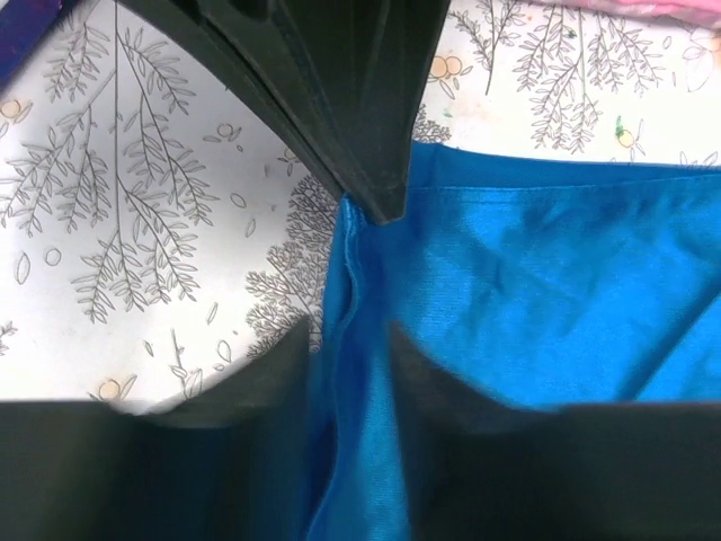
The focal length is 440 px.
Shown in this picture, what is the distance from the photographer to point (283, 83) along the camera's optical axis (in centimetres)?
9.7

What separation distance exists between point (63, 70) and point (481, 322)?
19.7 cm

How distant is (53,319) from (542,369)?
19.2 centimetres

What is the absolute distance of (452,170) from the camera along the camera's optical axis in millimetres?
181

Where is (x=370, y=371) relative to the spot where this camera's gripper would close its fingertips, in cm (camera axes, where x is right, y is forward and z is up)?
(0.8, 2.1, -1.9)

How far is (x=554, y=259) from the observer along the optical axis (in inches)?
7.27

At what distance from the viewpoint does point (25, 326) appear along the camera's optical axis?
0.534ft

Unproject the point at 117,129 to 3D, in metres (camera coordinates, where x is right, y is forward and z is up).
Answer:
(-0.094, 0.176, 0.058)

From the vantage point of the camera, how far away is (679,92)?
0.210 meters

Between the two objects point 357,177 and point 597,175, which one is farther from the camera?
point 597,175

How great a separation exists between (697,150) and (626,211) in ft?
0.185

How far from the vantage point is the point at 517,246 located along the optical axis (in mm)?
182

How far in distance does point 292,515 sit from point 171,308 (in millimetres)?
102

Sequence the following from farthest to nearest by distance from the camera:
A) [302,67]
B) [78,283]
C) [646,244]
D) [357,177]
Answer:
[646,244]
[78,283]
[357,177]
[302,67]

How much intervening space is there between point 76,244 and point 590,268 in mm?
209

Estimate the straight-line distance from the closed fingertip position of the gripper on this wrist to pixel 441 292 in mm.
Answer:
48

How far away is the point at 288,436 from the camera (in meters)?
0.086

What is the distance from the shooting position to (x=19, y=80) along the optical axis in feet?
0.570

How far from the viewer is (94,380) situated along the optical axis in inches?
6.42

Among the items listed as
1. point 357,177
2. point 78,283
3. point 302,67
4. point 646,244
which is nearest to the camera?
point 302,67

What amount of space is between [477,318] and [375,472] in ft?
0.236

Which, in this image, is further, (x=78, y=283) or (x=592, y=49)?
(x=592, y=49)

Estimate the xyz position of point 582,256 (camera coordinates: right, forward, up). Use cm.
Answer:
(9.8, 18.7, 0.8)

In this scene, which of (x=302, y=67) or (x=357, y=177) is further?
(x=357, y=177)

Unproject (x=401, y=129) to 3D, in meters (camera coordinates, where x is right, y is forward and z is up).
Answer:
(0.014, 0.128, 0.042)

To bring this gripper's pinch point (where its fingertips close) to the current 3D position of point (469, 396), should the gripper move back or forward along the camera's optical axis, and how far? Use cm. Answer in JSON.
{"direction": "back", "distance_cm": 6.8}

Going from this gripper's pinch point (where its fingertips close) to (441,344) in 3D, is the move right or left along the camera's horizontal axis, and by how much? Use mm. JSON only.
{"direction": "right", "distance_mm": 37}
